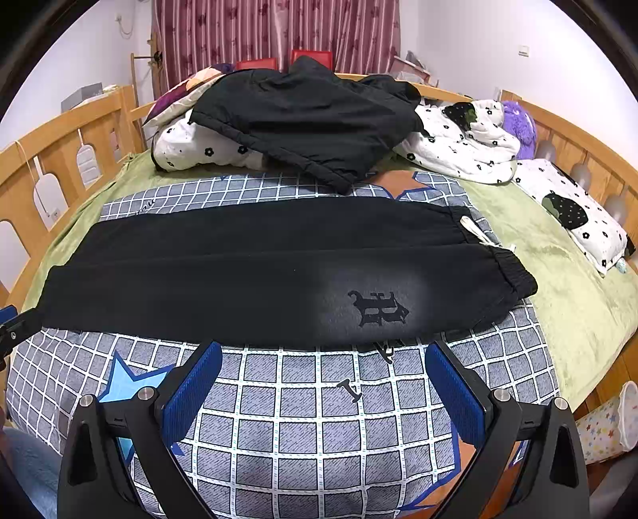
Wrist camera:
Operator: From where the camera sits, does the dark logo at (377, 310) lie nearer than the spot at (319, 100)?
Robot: Yes.
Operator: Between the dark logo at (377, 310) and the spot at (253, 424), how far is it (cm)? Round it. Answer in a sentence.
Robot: Between the spot at (253, 424) and the dark logo at (377, 310), the distance is 19 cm.
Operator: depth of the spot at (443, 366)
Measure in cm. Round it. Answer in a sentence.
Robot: The spot at (443, 366) lies at roughly 9 cm from the camera.
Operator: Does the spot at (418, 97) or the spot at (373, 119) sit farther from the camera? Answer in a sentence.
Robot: Comparing how far the spot at (418, 97) and the spot at (373, 119) are from the camera, the farther is the spot at (418, 97).
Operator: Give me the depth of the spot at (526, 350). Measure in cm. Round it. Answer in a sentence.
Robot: The spot at (526, 350) appears at a camera distance of 25 cm.
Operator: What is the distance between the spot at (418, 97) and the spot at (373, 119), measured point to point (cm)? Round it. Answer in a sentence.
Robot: From the spot at (418, 97) to the spot at (373, 119) it is 44 cm.
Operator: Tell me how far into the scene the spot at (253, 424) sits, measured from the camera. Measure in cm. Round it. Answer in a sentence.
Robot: The distance from the camera to the spot at (253, 424) is 21 cm.
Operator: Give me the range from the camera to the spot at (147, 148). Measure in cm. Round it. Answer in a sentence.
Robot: From the lens, the spot at (147, 148) is about 87 cm away.
